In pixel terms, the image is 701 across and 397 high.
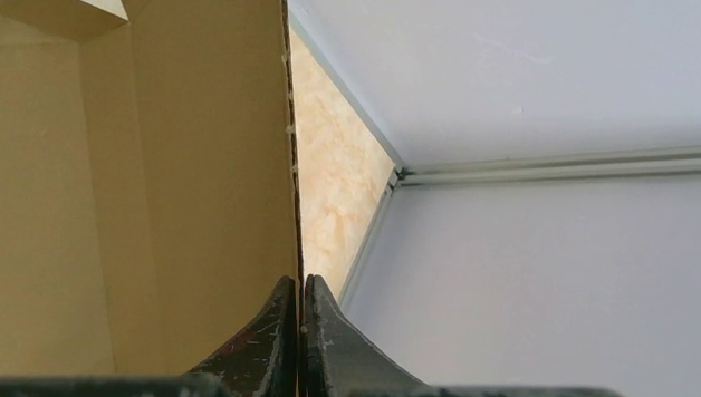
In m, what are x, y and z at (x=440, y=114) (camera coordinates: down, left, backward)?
(-0.124, -0.132, -0.732)

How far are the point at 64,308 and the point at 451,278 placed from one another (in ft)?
1.78

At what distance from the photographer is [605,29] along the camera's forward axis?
1.738 feet

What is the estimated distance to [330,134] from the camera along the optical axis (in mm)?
699

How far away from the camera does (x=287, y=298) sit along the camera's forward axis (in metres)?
0.12

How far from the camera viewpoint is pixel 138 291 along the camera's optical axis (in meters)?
0.27

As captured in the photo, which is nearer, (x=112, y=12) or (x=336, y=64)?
(x=112, y=12)

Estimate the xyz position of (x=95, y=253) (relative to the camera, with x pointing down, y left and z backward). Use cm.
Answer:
(3.4, 15.8, -28.7)

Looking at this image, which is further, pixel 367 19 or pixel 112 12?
pixel 367 19

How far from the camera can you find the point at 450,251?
746 mm

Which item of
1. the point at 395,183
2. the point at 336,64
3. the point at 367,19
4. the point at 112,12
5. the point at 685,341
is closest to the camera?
the point at 112,12

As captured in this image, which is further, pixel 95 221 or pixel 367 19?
pixel 367 19

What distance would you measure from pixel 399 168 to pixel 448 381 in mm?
370

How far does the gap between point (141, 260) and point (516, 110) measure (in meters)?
0.55

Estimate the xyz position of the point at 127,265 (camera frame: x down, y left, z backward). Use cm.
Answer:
(3.9, 13.0, -27.2)

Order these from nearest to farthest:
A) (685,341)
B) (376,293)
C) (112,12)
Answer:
1. (112,12)
2. (685,341)
3. (376,293)

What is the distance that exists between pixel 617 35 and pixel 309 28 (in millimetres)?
366

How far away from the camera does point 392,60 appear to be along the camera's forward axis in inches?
26.52

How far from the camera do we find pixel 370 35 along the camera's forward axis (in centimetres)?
64.9

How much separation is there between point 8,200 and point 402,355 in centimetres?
53.8

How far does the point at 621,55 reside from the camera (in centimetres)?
54.9

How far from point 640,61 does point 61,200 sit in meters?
0.58

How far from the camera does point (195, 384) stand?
0.03m
